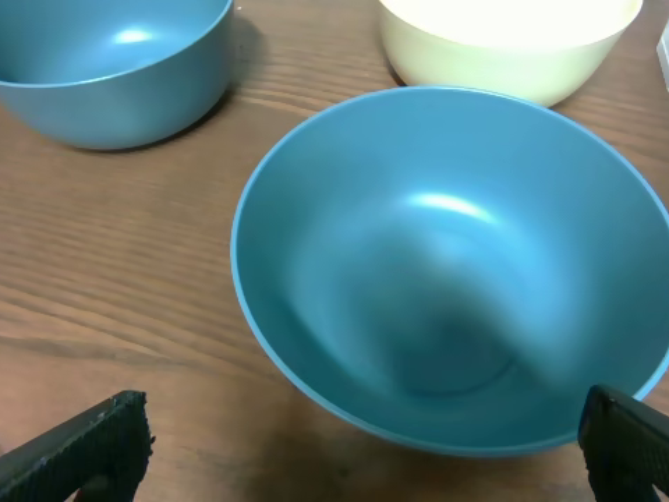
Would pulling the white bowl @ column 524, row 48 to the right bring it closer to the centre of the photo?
No.

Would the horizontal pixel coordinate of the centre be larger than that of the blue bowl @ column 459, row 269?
No.

